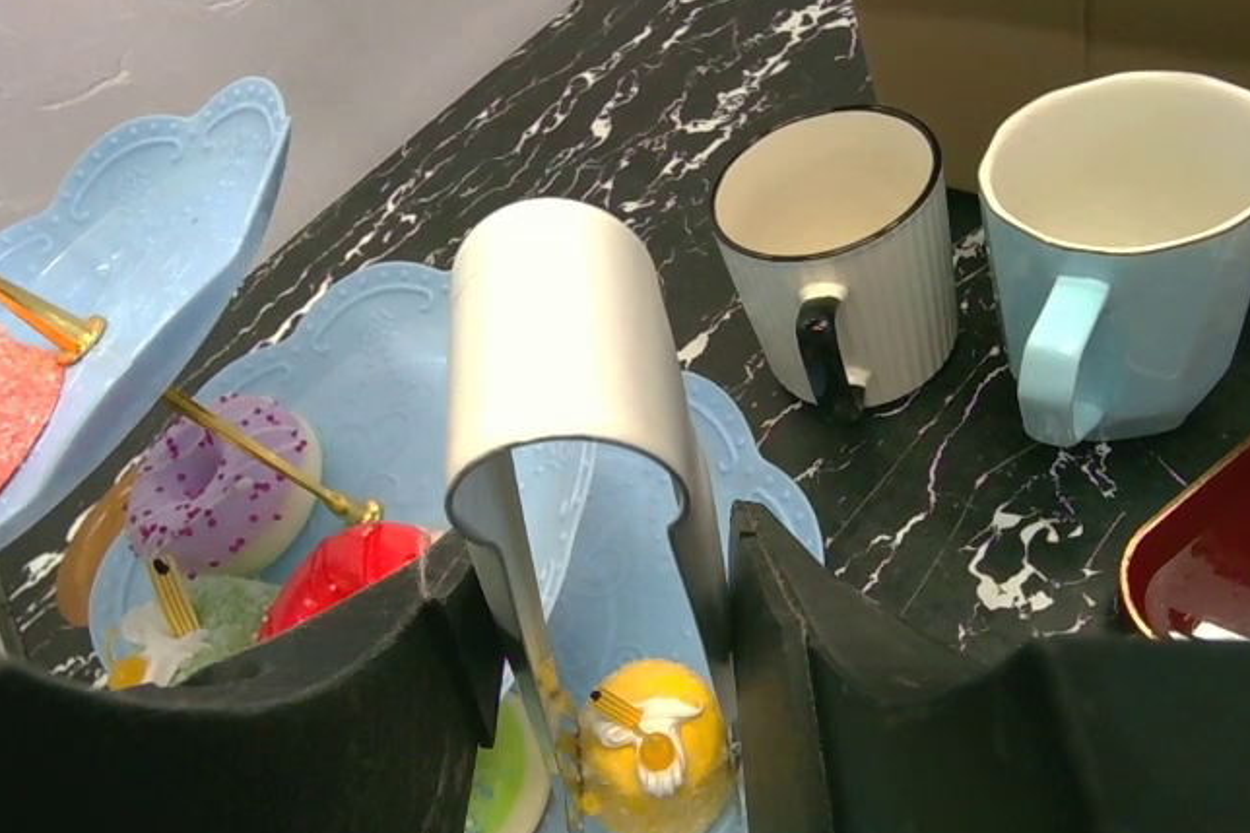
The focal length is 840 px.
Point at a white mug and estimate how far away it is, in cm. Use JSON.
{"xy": [831, 208], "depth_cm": 31.1}
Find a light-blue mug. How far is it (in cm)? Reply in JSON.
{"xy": [1134, 164], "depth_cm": 26.5}
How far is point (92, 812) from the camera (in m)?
0.04
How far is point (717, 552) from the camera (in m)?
0.12
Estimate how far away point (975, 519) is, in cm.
31.6
